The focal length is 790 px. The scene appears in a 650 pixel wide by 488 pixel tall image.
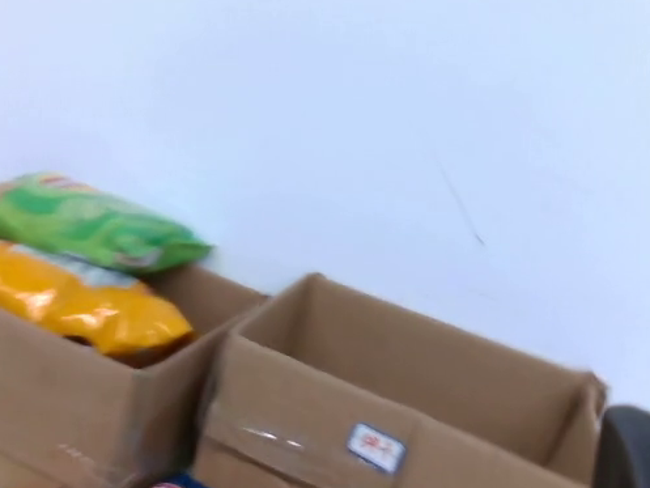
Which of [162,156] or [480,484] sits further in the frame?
[162,156]

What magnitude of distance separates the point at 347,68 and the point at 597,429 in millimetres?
365

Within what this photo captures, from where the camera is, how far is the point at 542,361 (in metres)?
0.694

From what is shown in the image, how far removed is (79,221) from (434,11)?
35.7cm

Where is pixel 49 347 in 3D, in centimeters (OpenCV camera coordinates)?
(-19.8, 7.5, 57.8)

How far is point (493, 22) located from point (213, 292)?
1.184 feet

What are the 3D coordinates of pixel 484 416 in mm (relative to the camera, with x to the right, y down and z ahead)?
(144, 156, 716)

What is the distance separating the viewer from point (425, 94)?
26.97 inches

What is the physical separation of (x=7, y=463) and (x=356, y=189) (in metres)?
0.367

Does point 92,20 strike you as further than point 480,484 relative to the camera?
Yes

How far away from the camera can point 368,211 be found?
73.0 centimetres

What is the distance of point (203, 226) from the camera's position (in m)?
0.791

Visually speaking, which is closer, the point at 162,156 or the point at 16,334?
the point at 16,334

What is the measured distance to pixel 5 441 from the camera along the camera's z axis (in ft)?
2.019

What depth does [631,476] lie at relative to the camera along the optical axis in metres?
0.100

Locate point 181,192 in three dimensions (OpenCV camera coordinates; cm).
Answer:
(-14.2, -5.0, 78.9)

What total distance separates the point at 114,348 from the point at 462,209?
31.7cm

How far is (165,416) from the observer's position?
1.975 feet

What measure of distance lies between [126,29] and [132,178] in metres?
0.144

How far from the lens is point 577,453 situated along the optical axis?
0.631 meters

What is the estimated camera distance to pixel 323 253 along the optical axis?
756mm
